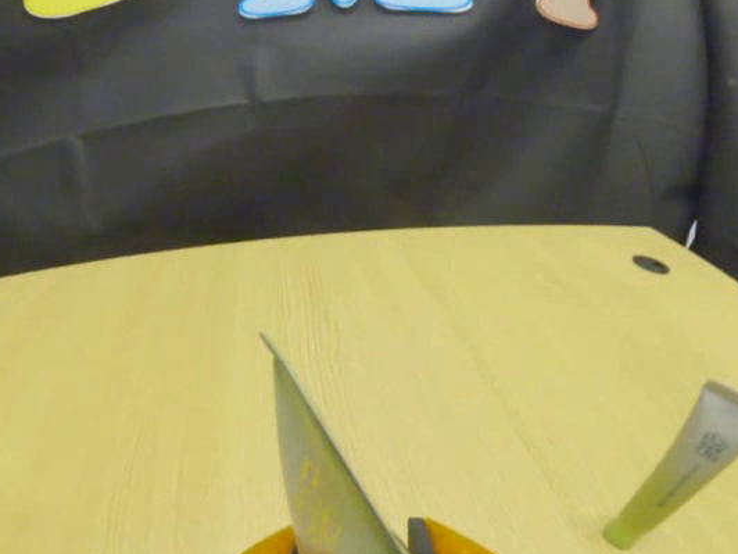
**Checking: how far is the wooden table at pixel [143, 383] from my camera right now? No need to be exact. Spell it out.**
Thirty-two centimetres

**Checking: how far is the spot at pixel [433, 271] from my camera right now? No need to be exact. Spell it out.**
Forty-nine centimetres

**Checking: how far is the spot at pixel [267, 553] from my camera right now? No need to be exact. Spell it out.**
Ten centimetres

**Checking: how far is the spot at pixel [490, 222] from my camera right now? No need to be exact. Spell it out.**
Eighty-eight centimetres

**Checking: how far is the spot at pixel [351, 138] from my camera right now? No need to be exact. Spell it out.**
Seventy-seven centimetres

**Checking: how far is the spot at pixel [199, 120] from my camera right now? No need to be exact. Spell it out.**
Seventy-one centimetres

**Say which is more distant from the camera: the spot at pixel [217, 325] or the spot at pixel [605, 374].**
The spot at pixel [217, 325]

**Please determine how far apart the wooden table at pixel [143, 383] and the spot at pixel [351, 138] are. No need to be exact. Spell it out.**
Sixty-two centimetres

